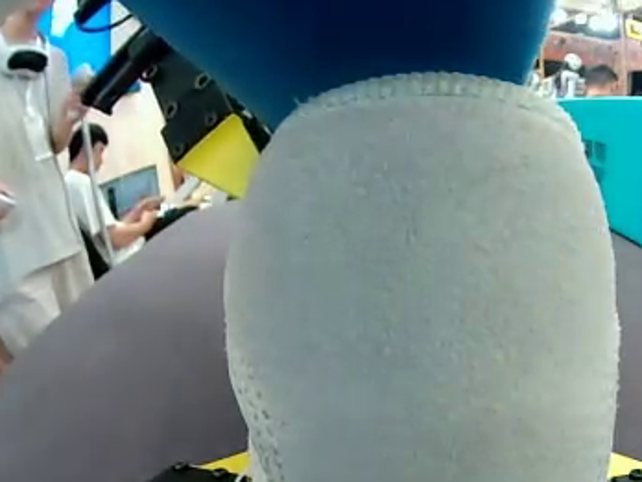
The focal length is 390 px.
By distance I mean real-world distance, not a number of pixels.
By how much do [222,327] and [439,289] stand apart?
0.250 m

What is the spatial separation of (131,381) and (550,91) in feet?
16.482

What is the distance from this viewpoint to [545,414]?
0.043 metres

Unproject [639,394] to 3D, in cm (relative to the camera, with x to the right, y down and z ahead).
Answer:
(13.8, 6.5, 11.9)

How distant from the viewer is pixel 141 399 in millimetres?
205

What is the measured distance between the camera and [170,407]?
0.193m

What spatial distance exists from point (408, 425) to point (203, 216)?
75.9 cm

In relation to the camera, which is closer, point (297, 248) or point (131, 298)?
point (297, 248)

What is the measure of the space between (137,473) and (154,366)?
100mm

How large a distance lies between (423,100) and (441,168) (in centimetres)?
1.1

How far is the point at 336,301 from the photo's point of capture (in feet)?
0.171

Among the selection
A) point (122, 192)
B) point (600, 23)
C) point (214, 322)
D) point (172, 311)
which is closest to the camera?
point (214, 322)

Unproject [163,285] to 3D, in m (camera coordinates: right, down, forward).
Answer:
(-0.177, 0.041, 0.405)

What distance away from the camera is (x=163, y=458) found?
0.154 metres

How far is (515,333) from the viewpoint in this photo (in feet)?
0.149

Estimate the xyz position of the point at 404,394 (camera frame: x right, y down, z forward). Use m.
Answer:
(0.010, 0.020, 0.046)

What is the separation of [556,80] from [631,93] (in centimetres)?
161.6

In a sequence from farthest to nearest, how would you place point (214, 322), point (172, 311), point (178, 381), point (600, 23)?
1. point (600, 23)
2. point (172, 311)
3. point (214, 322)
4. point (178, 381)

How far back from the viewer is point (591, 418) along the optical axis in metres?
0.044

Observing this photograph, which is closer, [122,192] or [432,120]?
[432,120]

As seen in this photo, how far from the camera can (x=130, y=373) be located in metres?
0.238

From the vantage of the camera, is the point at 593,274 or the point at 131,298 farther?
the point at 131,298

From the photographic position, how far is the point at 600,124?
313 mm
